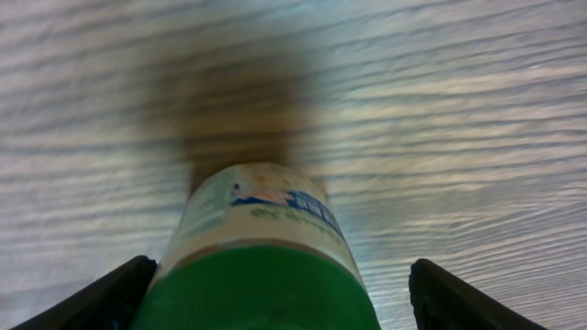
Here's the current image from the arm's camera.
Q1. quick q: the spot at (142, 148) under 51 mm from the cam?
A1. No.

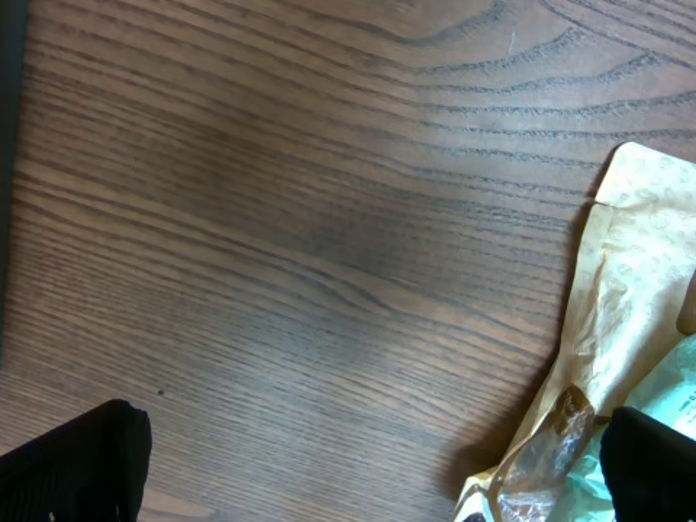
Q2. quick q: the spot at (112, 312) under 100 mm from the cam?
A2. No.

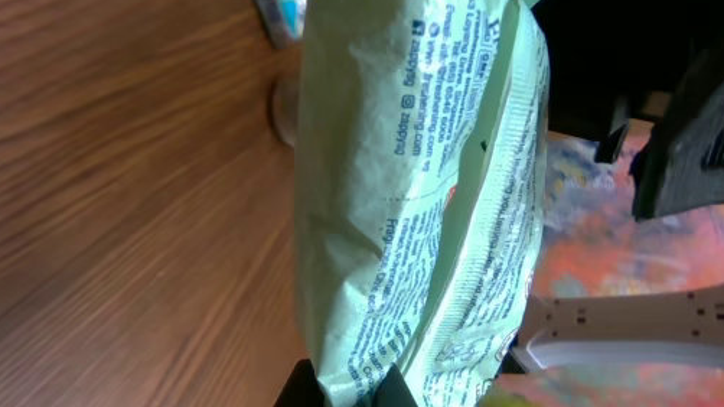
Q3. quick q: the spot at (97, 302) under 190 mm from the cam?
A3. No.

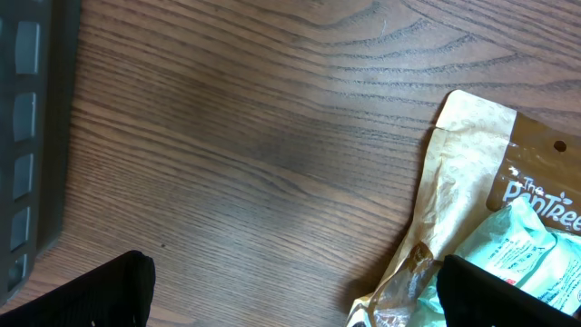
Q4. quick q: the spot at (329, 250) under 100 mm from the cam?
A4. No.

